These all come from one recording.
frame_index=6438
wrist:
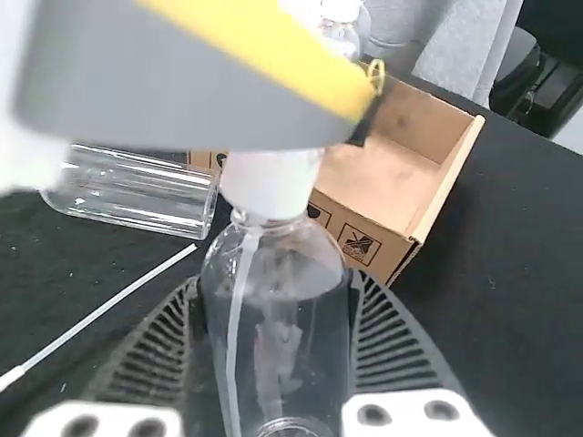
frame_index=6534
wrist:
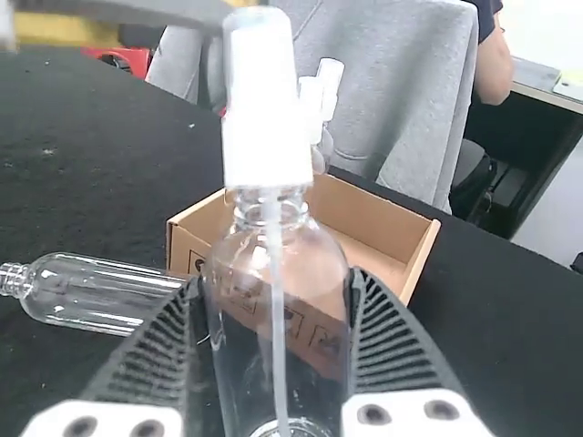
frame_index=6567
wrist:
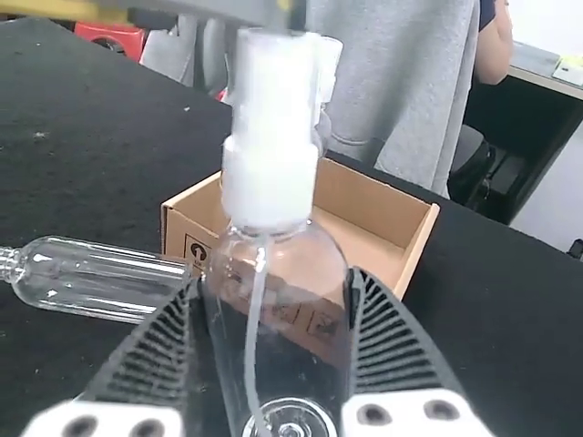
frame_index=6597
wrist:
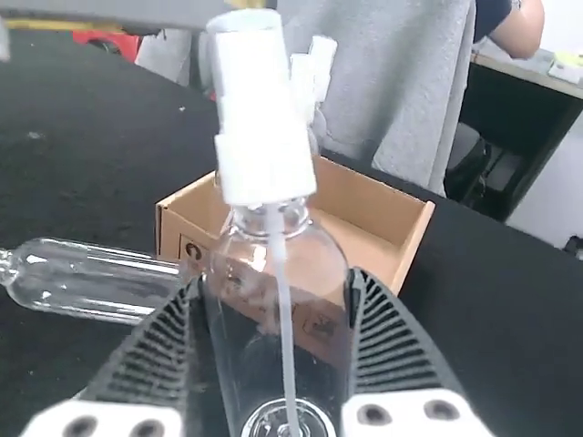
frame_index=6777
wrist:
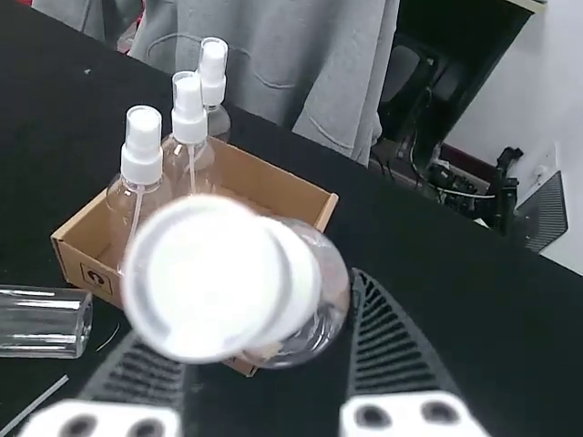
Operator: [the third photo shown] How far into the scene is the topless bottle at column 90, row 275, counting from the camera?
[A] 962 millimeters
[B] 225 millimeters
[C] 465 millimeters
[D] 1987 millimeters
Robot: B
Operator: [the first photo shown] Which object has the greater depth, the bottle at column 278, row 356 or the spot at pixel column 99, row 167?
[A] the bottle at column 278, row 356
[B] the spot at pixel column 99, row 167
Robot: B
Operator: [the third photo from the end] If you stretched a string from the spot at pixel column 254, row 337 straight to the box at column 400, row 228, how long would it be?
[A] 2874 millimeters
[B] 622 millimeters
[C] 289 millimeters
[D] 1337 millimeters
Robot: C
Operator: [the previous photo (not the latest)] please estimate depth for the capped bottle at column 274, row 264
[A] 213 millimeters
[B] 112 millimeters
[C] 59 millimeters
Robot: B
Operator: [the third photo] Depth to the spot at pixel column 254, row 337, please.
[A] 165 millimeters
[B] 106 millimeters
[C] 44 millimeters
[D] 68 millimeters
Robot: B
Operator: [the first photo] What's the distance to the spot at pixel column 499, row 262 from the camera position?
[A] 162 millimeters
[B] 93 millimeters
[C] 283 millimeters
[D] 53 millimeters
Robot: C
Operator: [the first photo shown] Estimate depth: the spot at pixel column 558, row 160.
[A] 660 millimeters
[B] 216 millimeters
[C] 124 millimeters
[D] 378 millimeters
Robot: D
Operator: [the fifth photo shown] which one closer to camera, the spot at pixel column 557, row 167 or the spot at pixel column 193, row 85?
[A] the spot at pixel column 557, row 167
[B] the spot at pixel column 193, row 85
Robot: B
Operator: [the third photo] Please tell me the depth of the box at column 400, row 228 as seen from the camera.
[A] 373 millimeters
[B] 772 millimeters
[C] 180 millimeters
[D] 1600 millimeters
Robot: A
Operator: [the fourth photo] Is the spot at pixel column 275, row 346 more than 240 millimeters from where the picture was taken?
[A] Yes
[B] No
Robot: B
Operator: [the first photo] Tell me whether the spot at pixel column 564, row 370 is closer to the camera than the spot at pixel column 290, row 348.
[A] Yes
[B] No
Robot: B
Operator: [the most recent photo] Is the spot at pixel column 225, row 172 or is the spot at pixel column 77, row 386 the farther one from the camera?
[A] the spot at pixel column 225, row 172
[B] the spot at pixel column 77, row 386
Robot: A
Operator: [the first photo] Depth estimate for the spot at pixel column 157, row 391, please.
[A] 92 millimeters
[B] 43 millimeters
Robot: A
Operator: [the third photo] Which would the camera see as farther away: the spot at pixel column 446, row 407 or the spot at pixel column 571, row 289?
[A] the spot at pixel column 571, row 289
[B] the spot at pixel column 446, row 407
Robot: A
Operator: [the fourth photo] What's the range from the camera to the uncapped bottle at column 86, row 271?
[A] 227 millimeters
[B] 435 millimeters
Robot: A
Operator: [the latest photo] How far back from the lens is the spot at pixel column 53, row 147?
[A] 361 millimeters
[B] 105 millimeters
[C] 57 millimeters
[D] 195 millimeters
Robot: A
